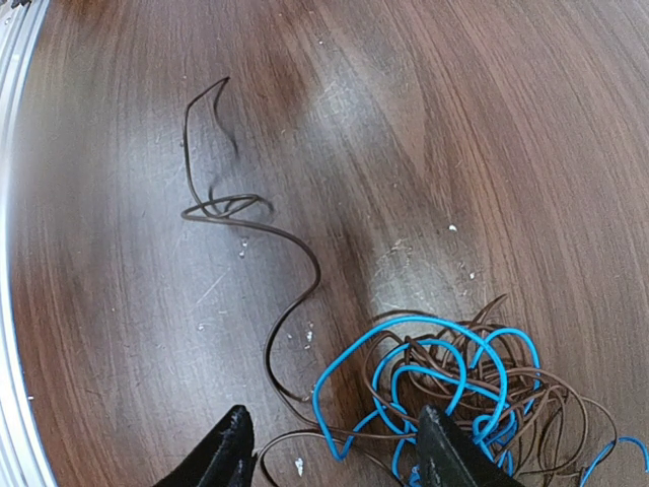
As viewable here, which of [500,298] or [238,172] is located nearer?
[500,298]

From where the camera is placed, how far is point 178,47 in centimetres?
17.4

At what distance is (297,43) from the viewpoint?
164 millimetres

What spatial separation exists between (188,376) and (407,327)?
102 millimetres

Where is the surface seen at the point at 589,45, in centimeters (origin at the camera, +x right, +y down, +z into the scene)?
(16.2, -12.2, 14.6)

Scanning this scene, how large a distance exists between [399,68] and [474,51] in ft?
0.146

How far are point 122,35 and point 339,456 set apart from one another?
0.956ft

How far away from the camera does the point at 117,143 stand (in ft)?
0.550

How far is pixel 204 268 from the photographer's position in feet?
0.490

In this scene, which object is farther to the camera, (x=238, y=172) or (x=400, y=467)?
(x=238, y=172)

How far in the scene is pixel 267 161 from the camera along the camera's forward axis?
15.4 centimetres

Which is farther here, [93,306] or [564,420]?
[93,306]

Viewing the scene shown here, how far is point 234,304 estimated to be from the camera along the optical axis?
145 millimetres

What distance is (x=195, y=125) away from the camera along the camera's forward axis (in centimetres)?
16.2

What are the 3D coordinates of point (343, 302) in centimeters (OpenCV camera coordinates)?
(0.6, 2.5, 14.0)

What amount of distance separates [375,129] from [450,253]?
6.5 centimetres

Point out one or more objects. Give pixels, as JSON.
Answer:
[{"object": "metal rail", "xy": [5, 345]}]

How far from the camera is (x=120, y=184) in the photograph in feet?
0.534
